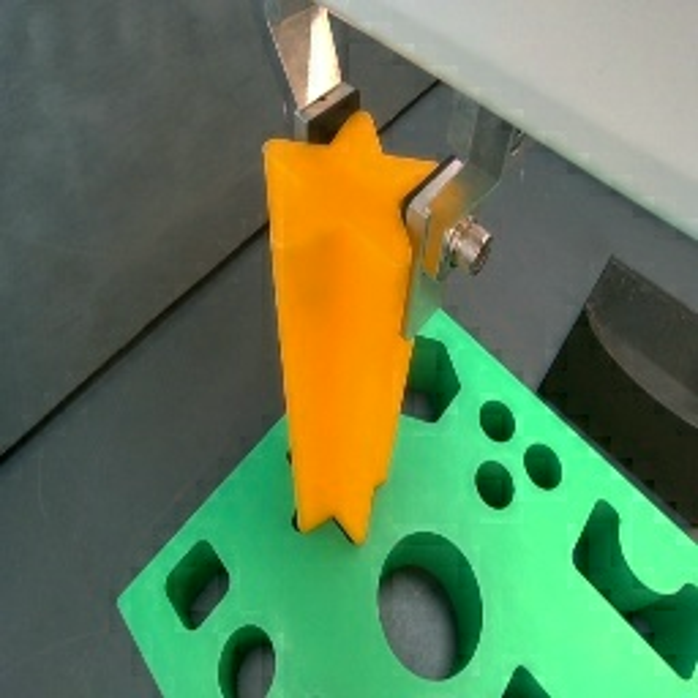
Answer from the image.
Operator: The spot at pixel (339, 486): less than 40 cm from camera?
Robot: yes
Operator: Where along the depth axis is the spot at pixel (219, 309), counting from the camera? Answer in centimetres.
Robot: 35.5 cm
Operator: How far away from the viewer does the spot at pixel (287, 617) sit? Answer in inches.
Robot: 8.2 in
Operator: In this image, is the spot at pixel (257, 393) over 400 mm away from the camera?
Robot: no
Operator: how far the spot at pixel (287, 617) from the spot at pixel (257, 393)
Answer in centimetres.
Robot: 13.9 cm
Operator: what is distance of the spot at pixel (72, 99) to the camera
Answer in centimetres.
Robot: 30.0 cm
